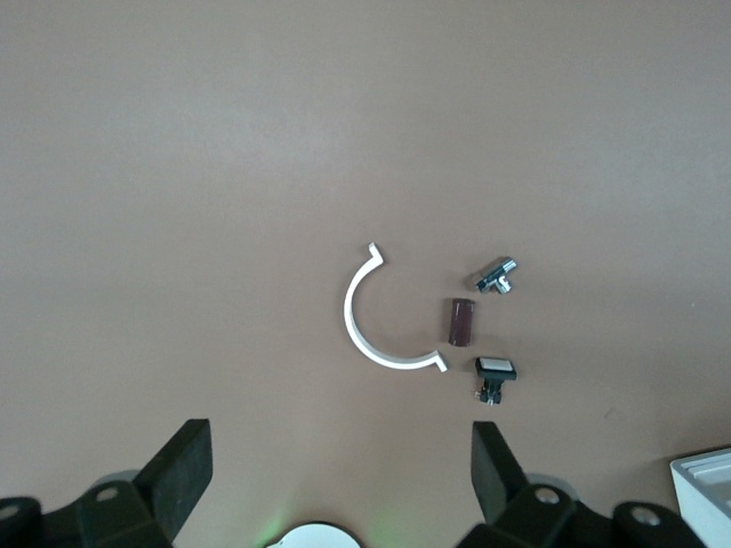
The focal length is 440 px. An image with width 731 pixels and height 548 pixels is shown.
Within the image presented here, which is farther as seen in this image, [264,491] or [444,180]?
[264,491]

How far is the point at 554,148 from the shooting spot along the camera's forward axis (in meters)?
0.565

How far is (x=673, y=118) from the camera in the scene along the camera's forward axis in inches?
21.61

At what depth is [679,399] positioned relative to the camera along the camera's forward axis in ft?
2.012

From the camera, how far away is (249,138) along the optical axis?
58.7 centimetres

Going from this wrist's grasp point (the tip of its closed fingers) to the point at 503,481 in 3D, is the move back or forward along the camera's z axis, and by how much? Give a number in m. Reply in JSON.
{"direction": "back", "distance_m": 0.050}

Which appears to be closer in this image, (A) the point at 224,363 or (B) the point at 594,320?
(B) the point at 594,320

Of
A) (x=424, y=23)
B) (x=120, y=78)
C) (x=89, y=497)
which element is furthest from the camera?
(x=120, y=78)

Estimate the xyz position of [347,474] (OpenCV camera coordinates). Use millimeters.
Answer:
(-32, 296, 667)

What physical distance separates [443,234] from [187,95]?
1.268 ft

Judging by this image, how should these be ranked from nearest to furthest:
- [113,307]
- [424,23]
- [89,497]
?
[89,497] < [424,23] < [113,307]

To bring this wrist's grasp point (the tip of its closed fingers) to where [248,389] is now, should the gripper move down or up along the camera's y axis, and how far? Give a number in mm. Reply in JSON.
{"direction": "down", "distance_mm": 102}

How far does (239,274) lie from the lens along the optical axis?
24.47 inches

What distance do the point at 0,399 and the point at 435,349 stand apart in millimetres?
674

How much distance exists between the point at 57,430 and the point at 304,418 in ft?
1.292

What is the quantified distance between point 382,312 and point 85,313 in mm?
438

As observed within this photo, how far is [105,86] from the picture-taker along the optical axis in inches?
23.10

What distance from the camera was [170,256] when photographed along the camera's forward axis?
0.623m

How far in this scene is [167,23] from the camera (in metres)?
0.567

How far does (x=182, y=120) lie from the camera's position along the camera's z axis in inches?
23.16

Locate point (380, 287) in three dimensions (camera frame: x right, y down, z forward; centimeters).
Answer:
(1.6, 1.1, 61.2)

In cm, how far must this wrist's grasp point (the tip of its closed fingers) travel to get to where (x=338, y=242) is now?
45.5

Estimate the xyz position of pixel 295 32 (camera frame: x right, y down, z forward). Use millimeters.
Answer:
(-94, -314, 559)

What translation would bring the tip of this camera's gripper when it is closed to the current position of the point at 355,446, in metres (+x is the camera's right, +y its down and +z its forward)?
(-0.010, 0.188, 0.493)

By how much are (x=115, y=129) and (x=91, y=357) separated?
1.103 ft

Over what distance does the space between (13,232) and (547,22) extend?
30.65 inches

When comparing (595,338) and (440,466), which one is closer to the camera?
(595,338)
